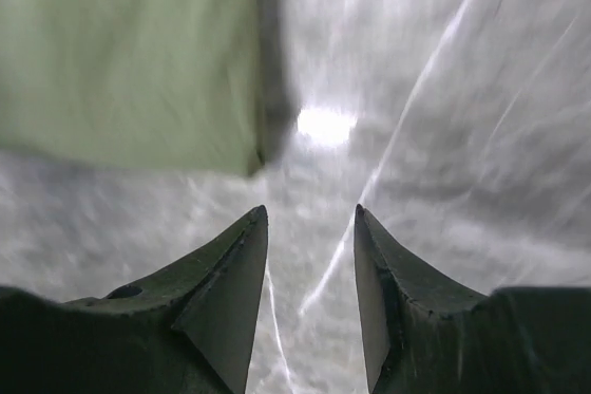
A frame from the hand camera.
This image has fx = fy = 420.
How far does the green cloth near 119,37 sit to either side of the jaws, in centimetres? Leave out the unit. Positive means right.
-8.4
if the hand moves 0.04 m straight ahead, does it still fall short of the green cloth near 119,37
yep
